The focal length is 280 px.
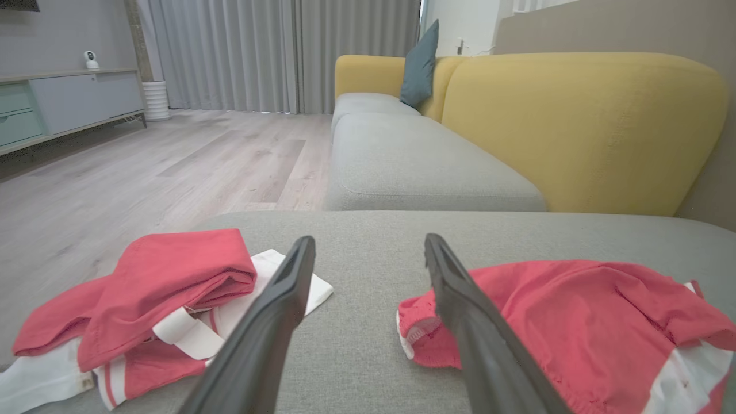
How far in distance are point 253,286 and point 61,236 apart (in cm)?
126.1

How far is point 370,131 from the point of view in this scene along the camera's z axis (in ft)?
3.59

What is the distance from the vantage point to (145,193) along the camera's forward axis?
1346 mm

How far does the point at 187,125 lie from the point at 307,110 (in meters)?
1.43

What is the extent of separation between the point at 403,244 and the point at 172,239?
26.9 centimetres

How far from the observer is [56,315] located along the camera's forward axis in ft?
0.73

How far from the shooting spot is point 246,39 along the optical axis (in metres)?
3.18

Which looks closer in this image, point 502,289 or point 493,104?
point 502,289

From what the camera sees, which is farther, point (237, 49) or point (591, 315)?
point (237, 49)

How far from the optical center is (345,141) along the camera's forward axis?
1.03 m

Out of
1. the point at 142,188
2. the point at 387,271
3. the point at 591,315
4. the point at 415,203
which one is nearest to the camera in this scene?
the point at 591,315

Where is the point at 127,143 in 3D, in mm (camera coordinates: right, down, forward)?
(-1817, -575, 2054)

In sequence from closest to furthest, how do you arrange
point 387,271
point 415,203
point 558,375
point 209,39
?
1. point 558,375
2. point 387,271
3. point 415,203
4. point 209,39

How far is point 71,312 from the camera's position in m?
0.23

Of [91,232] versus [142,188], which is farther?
[142,188]

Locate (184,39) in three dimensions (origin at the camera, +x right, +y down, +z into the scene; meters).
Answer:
(-2.103, -2.074, 3.121)

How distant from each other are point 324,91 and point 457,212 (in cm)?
349.7

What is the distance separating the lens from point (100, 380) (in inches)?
7.74

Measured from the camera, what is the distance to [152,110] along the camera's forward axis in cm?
270.2

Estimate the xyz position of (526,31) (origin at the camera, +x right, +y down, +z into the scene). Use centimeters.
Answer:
(78.5, -93.0, 134.5)

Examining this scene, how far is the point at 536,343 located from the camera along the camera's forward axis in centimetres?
22.0

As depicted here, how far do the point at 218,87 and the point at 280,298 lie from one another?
4.12m

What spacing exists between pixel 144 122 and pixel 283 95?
5.090ft
